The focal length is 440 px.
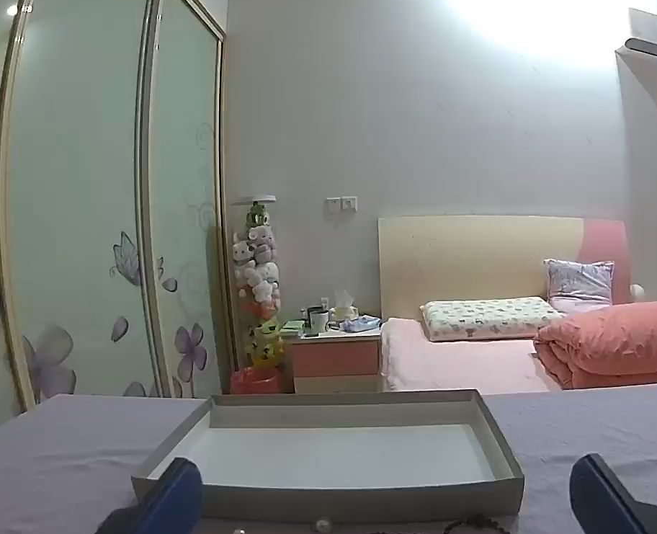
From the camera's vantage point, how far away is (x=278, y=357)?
2.23 m

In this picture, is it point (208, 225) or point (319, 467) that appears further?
point (208, 225)

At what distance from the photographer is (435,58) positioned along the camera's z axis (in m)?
2.29

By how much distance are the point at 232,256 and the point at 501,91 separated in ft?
5.72

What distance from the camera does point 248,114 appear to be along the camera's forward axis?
2.43 meters

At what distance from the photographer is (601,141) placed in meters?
2.18

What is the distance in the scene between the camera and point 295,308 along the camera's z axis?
8.004 ft

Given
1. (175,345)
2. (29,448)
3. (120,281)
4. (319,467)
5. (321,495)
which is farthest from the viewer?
(175,345)

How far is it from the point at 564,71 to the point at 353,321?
1927 millimetres

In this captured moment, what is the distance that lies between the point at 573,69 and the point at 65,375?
2867mm

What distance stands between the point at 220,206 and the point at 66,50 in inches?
55.77

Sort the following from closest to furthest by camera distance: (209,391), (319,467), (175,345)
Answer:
(319,467) < (175,345) < (209,391)

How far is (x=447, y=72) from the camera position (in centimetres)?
228.3

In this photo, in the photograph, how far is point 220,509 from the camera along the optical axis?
0.30m

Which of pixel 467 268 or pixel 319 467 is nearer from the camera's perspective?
pixel 319 467

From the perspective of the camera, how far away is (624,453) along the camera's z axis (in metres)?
0.33

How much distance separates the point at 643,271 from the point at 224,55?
2.82m

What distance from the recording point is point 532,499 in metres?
0.29

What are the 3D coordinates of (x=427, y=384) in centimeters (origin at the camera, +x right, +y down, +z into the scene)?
(32.0, 37.9, 137.7)

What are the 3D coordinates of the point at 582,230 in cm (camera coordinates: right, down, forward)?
(137.7, -24.3, 215.3)

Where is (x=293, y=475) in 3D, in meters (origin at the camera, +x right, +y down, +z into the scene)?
(-0.036, 0.187, 0.370)

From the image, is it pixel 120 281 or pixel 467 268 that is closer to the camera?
pixel 120 281

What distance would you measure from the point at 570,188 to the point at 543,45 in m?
0.91
